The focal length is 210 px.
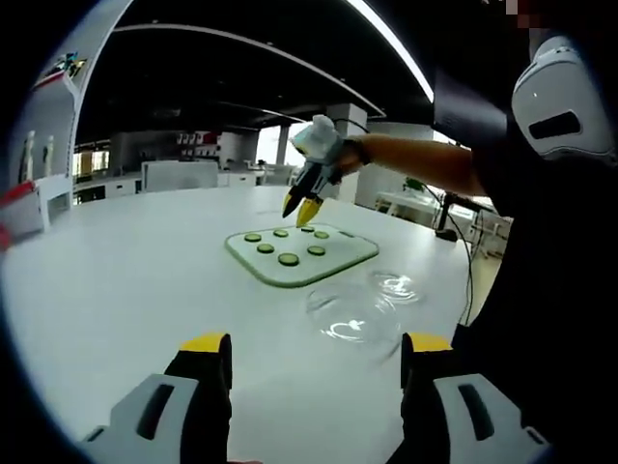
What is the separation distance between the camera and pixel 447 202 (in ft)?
2.823

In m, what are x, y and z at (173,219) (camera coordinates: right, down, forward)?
(-0.366, -0.040, 0.435)

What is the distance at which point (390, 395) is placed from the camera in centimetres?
11.9

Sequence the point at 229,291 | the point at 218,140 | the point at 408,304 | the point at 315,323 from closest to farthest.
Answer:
the point at 315,323, the point at 229,291, the point at 408,304, the point at 218,140

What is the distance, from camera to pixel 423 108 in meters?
3.460

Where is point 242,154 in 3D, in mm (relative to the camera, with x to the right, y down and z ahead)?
(-2231, -2502, 5675)

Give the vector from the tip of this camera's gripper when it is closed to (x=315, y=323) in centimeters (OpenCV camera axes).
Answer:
(0.3, 4.1, 7.7)

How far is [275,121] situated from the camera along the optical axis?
554.0 cm

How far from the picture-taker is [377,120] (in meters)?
4.736

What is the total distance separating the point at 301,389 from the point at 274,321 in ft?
0.271

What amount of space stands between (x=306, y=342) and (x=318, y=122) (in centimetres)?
31.6

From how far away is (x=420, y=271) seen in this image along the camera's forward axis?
35.6 cm

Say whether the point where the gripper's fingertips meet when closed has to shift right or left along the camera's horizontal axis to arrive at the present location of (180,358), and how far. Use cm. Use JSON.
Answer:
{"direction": "left", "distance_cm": 5.5}

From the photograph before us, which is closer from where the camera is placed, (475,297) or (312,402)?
(312,402)

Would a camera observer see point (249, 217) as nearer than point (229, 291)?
No

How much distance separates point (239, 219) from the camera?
1.657 feet

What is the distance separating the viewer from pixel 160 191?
2.602 ft

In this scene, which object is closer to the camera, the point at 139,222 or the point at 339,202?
the point at 139,222

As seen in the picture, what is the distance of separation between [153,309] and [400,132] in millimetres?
5549

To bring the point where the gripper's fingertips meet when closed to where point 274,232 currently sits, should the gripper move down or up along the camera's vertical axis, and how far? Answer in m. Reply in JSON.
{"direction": "up", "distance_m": 0.057}

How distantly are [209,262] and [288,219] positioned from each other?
1.026 ft

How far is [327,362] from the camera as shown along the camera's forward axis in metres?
0.153

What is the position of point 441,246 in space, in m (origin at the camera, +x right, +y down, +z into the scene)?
(0.392, 0.032, 0.547)

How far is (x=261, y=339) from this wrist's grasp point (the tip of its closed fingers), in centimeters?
7.9

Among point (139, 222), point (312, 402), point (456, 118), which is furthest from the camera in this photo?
point (456, 118)

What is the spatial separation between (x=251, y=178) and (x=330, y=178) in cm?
242.6

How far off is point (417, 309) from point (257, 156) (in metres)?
6.413
